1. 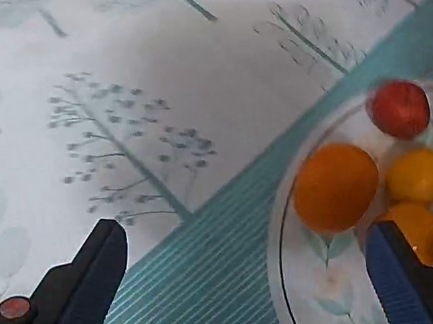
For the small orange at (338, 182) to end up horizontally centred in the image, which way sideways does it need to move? left
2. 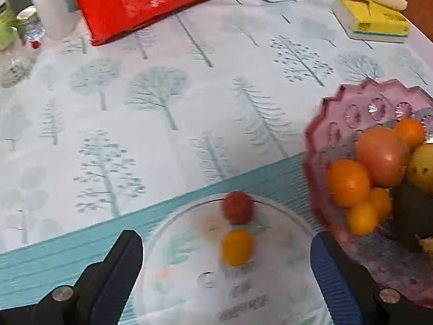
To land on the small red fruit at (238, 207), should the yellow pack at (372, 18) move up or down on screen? down
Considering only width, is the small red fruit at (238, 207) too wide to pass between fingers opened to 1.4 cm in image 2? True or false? True
